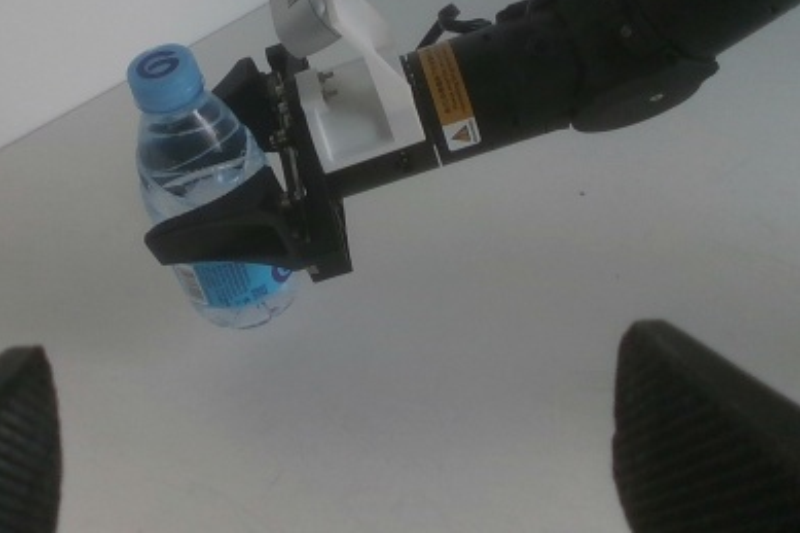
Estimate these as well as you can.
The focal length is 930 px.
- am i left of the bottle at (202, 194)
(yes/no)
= No.
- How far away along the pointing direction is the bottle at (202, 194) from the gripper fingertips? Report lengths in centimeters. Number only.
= 28.5
